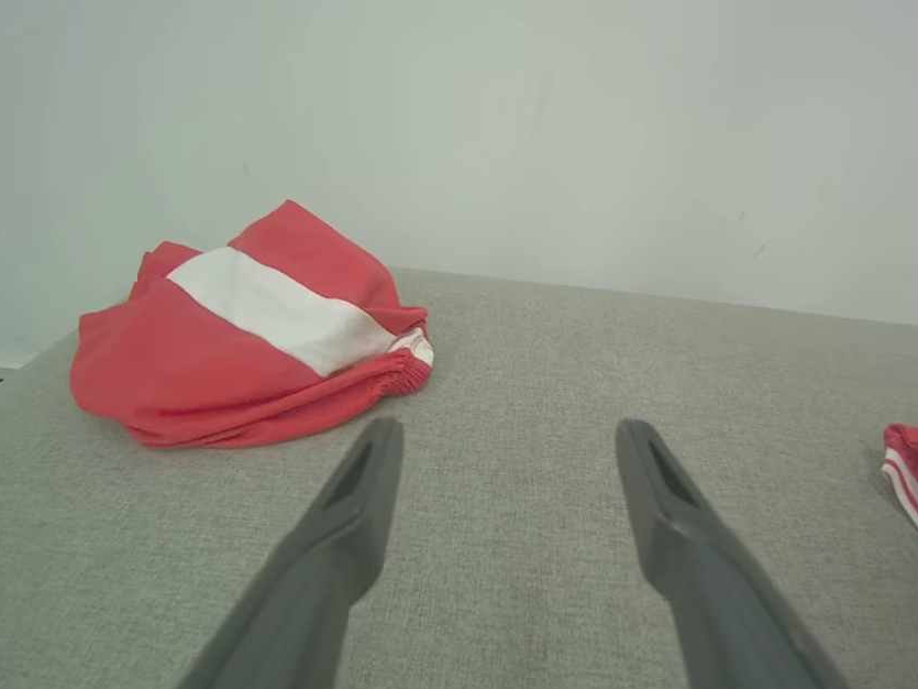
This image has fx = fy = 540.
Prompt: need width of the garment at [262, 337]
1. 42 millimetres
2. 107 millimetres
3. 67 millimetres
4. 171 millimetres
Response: 4

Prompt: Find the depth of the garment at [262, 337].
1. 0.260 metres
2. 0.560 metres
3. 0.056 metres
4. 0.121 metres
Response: 1

